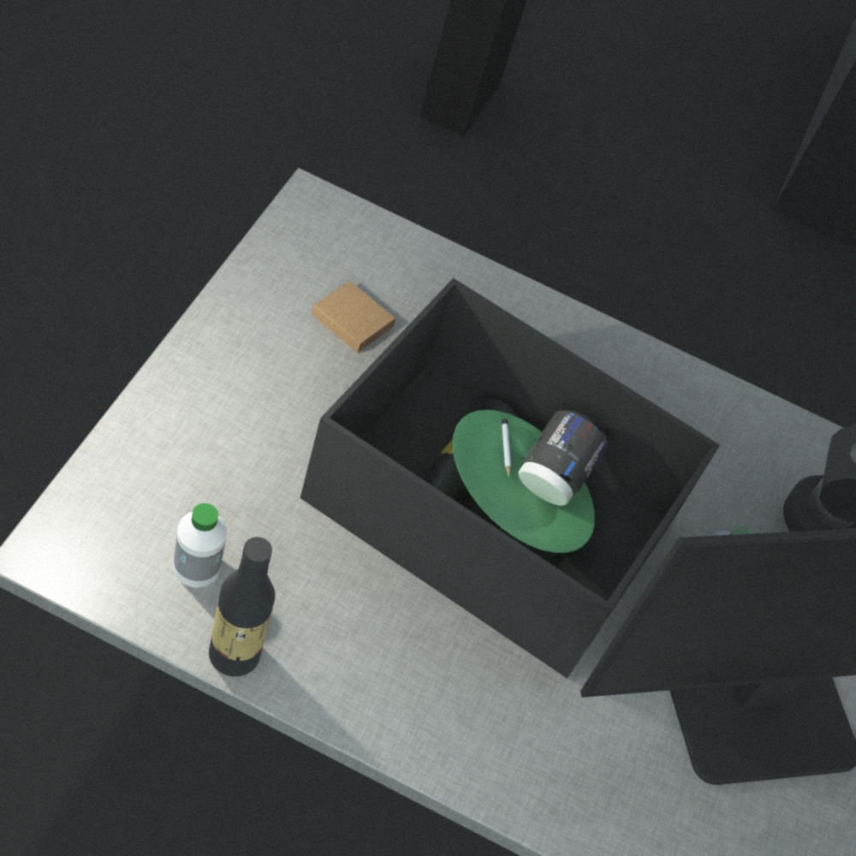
Euclidean distance the bottle near x=243, y=612 to pixel x=845, y=169 (metres)	2.26
measured depth of the jar near x=563, y=457 (metres)	1.84
the bottle near x=243, y=612 distance from viewpoint (metres)	1.60
proximity winner pixel x=363, y=302 vs pixel x=395, y=761	pixel x=395, y=761
the monitor near x=753, y=640 depth (metres)	1.63
3D dist the jar near x=563, y=457 to the monitor near x=753, y=640 (metres)	0.34
distance from pixel x=510, y=454 to pixel x=473, y=404 (metres)	0.12
